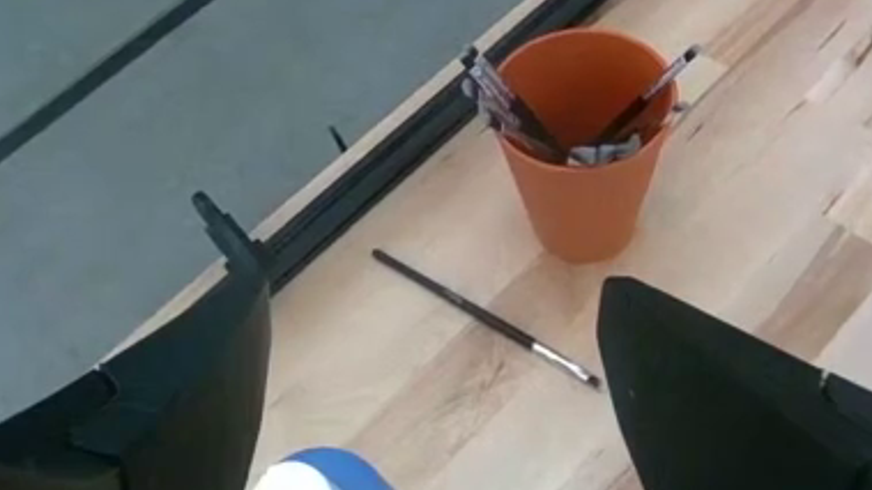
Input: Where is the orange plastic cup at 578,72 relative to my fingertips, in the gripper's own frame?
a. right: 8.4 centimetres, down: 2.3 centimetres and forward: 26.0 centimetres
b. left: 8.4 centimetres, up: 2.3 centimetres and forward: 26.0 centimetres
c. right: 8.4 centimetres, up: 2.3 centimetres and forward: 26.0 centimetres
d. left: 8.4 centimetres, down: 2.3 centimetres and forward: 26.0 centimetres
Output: a.
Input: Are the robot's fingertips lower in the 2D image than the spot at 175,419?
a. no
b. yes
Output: a.
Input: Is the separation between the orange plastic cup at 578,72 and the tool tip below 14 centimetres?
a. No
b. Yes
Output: a.
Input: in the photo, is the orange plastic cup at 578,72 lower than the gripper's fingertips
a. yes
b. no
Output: b.
